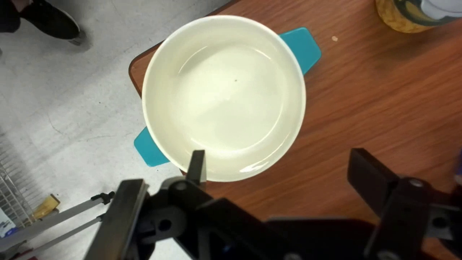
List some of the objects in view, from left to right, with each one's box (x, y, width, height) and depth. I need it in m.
metal wire basket: [0, 152, 35, 76], 1.063 m
black shoe: [20, 0, 60, 40], 0.850 m
yellow block: [33, 194, 27, 25], 1.079 m
blue object: [134, 27, 187, 140], 0.199 m
white pot: [142, 16, 164, 166], 0.261 m
yellow jar: [375, 0, 82, 33], 0.205 m

